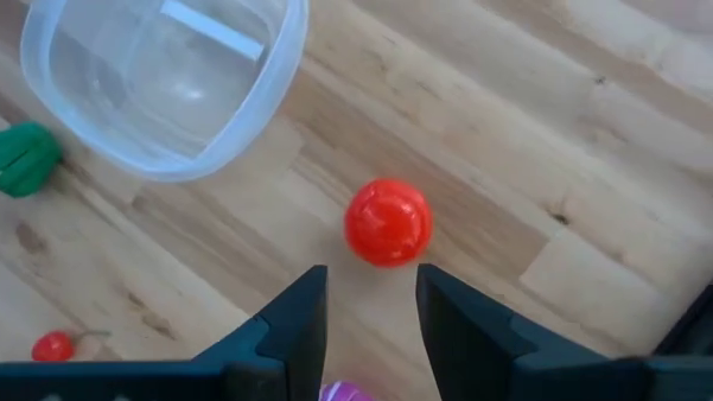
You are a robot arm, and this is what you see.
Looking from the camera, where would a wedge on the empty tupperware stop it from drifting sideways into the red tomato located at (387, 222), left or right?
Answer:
Right.
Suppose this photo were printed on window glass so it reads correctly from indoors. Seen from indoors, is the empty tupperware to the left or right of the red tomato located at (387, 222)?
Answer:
Left.
